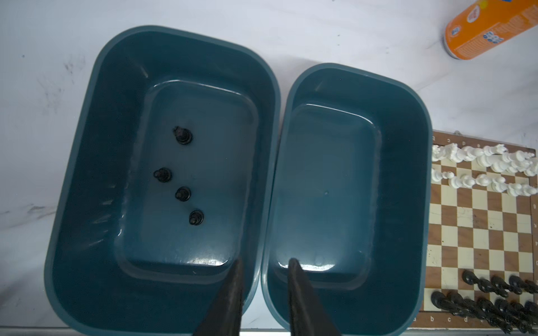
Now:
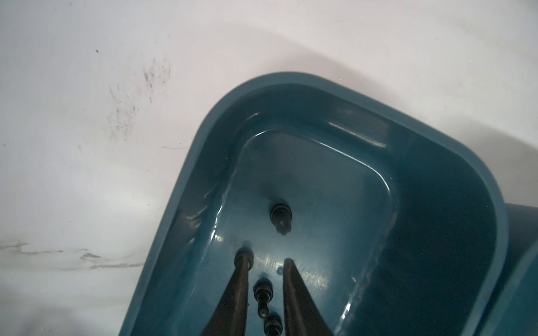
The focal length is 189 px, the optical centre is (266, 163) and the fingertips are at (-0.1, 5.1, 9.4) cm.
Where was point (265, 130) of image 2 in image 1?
[160, 82]
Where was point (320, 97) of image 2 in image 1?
[165, 38]
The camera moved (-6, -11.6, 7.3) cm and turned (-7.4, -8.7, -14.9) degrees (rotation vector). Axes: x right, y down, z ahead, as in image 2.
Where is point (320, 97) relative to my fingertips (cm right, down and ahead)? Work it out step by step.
In image 1: (165, 38)
Lens distortion: small, but non-square pixels can throw off triangulation
Depth by eye ≈ 9.5 cm
Right of the camera ≈ 2.7 cm
Down from the camera ≈ -3.1 cm
From the fingertips = (right, down, depth) − fingertips = (2.7, -3.1, 9.5) − (-0.1, 5.1, 9.4) = (2.8, -8.2, 0.1) cm
Would the fingertips close on that exact spot? no
